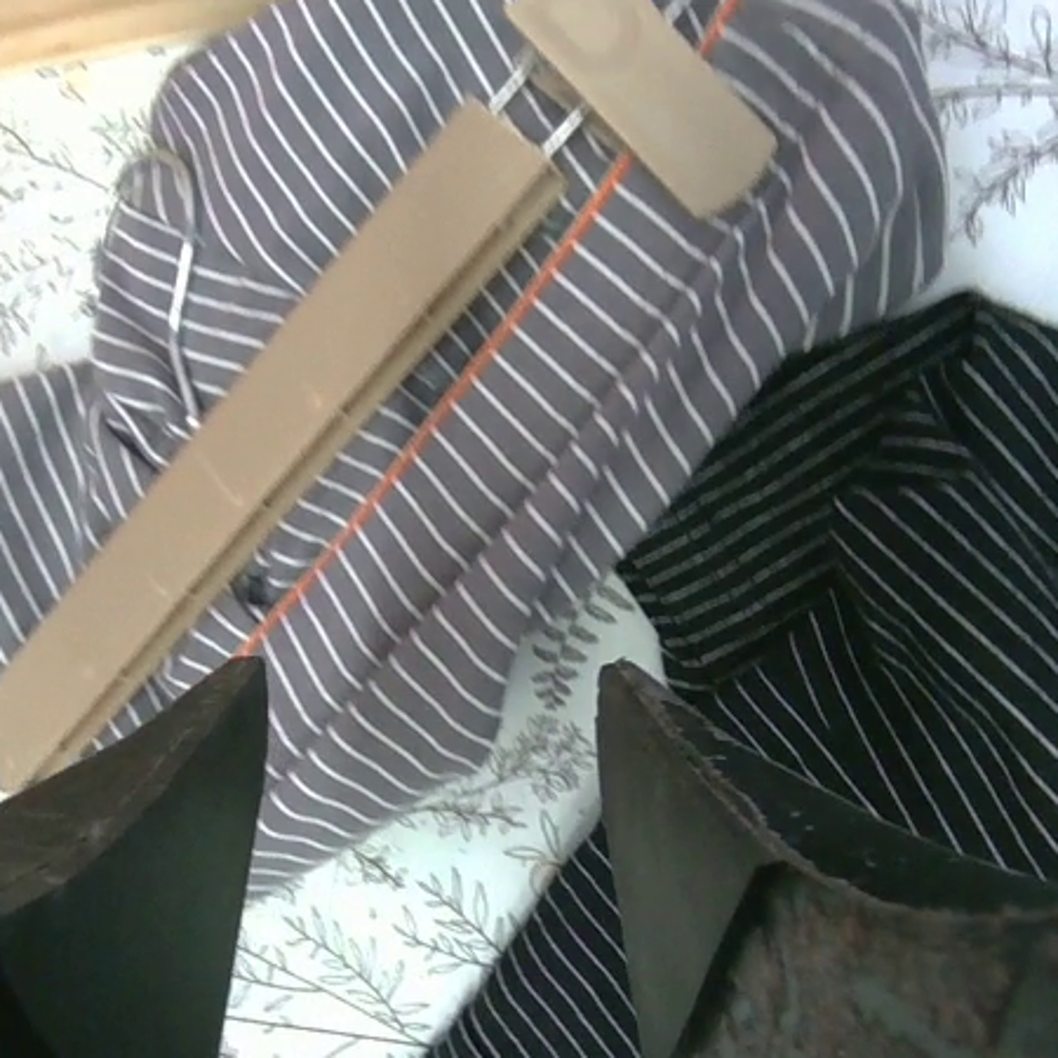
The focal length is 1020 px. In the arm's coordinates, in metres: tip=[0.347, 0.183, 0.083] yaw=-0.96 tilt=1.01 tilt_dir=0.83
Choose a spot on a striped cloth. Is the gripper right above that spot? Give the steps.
Striped cloth: pixel (983, 607)
Where the gripper would land: (553, 672)
Error right in the picture ≈ 0.085 m
Error up in the picture ≈ 0.013 m
Picture right, in the arm's axes = (cos(yaw), sin(yaw)) = (cos(-0.96), sin(-0.96)) = (0.574, -0.819)
Picture up, in the arm's axes = (-sin(yaw), cos(yaw)) = (0.819, 0.574)
Move = error right × picture right + error up × picture up = 0.085 × (0.574, -0.819) + 0.013 × (0.819, 0.574) = (0.059, -0.062) m
Target = tip + move = (0.347, 0.183) + (0.059, -0.062) = (0.406, 0.121) m
Length of the move = √(0.059² + (-0.062)²) = 0.086 m
Lined up (within 0.02 m)? 0.086 ≥ 0.02, so no
